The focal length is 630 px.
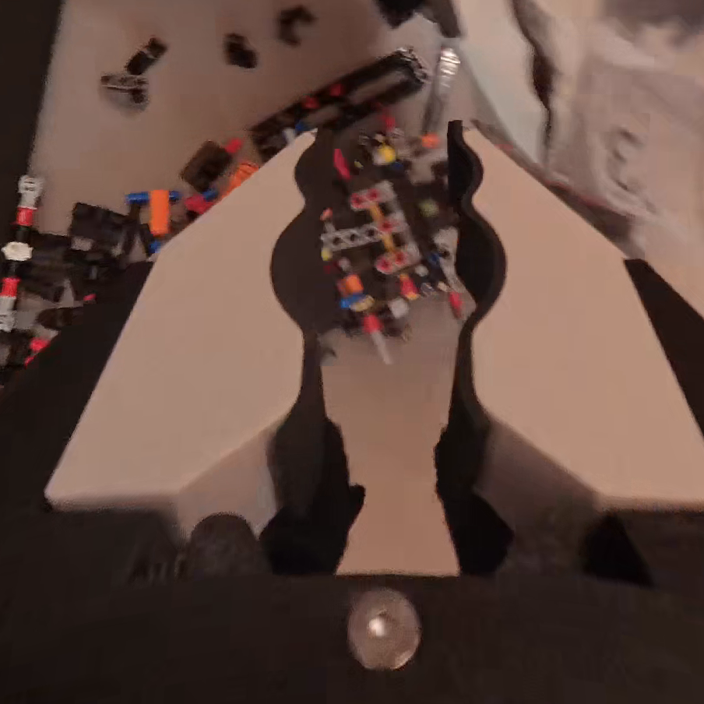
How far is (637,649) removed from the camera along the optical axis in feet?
0.179

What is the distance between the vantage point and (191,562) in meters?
0.069

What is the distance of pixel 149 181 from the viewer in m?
0.312

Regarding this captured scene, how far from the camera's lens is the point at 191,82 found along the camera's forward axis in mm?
310

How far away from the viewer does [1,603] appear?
6.3cm

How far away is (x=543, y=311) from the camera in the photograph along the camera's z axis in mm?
85

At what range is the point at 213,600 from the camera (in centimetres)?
5.8

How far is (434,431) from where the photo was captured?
13.57 inches

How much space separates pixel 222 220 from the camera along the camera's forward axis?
0.330 feet
